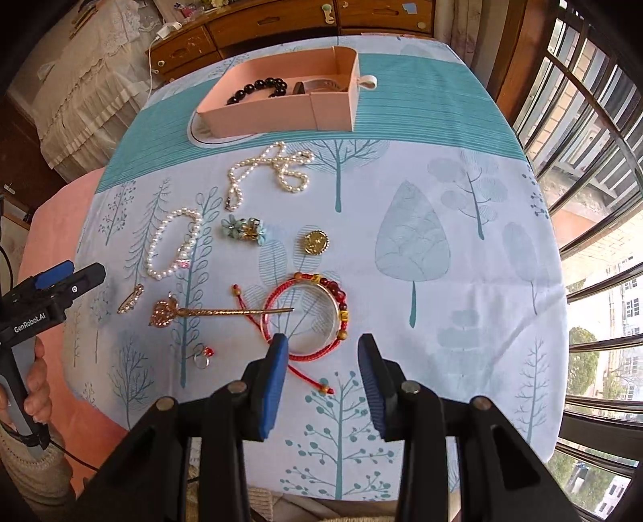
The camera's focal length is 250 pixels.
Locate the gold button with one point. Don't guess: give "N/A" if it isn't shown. (315, 242)
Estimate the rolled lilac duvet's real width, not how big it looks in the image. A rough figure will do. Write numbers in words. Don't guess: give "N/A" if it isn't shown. N/A
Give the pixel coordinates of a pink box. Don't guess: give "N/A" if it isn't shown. (273, 116)
